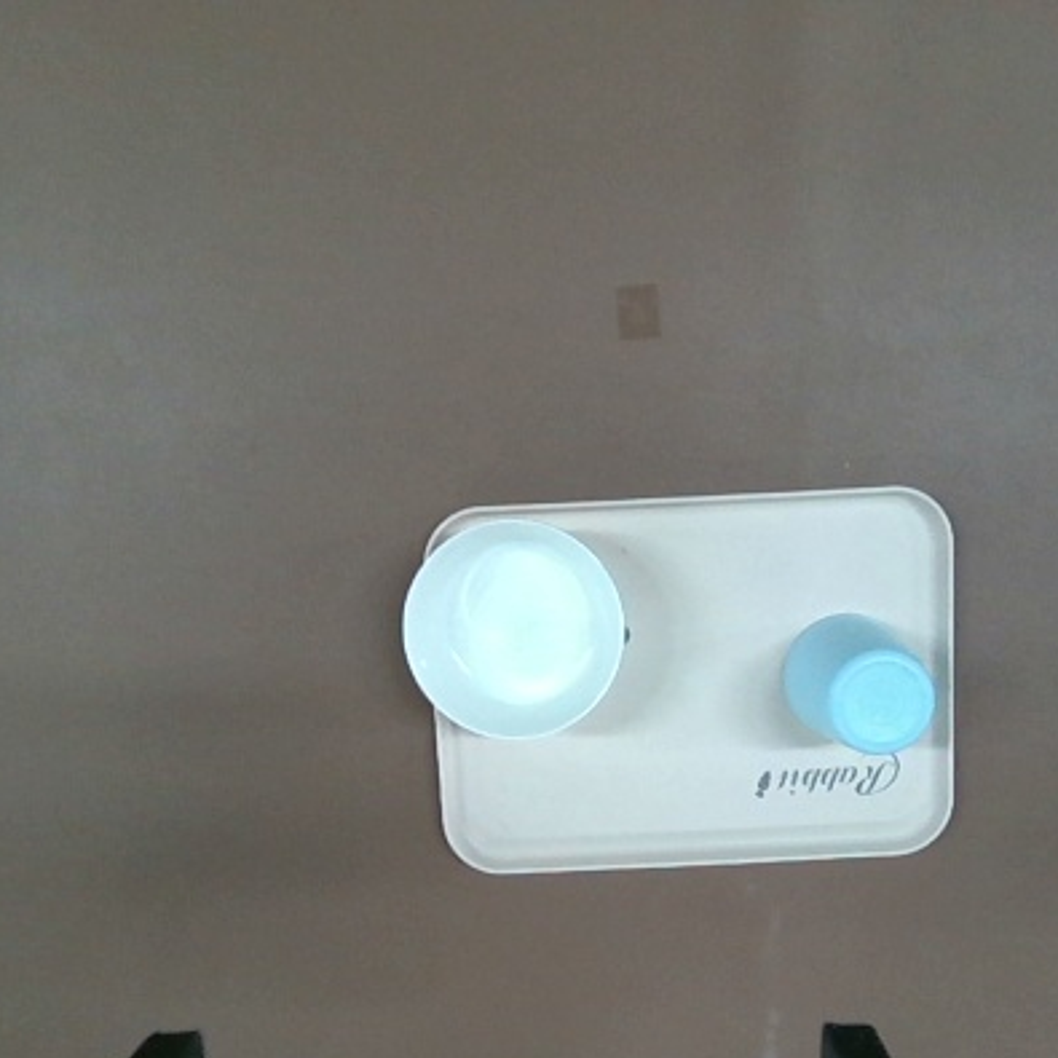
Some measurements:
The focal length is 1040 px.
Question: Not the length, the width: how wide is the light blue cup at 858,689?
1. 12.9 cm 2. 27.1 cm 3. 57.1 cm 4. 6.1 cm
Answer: 4.

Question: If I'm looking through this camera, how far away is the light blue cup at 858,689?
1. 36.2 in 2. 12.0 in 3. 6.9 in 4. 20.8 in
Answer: 4.

